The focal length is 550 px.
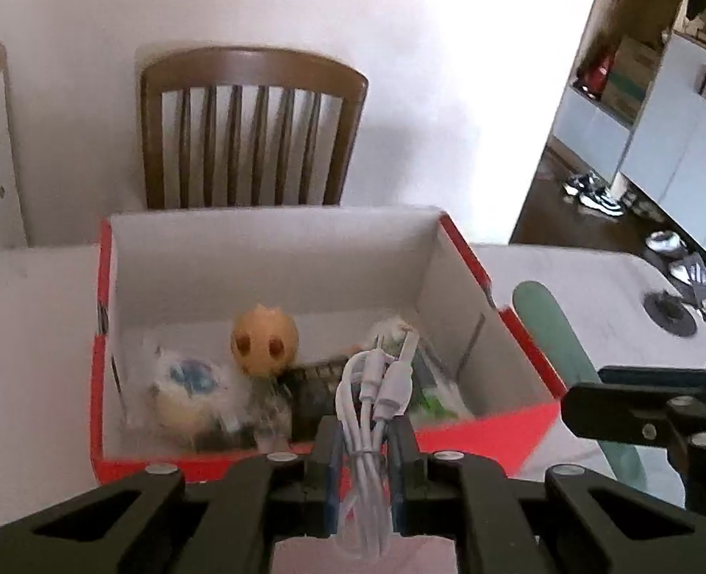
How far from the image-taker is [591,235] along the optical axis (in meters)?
2.356

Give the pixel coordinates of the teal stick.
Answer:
(553, 324)

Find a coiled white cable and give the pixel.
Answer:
(372, 403)

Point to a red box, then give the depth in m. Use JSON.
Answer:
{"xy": [504, 422], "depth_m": 0.301}

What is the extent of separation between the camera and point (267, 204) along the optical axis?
4.015ft

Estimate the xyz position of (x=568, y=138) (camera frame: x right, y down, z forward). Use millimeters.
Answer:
(1215, -843, 2872)

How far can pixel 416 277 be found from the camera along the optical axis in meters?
0.499

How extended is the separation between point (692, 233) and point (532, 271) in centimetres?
203.2

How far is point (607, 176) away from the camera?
2.631m

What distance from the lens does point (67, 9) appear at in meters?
0.849

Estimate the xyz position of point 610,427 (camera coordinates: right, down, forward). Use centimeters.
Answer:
(7.8, 4.2, 14.9)

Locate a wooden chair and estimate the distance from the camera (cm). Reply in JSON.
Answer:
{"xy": [251, 131], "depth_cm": 112.2}

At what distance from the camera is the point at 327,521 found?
94mm

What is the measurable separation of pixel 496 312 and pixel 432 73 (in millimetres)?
921

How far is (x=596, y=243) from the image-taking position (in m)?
2.317

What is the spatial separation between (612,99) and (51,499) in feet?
9.532

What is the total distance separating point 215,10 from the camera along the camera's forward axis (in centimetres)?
95.0

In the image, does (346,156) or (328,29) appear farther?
(346,156)

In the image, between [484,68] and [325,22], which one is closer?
[325,22]

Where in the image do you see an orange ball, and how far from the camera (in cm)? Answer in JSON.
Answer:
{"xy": [263, 341], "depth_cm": 35.4}

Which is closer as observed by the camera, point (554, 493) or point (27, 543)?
point (27, 543)

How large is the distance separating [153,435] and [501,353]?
0.827ft
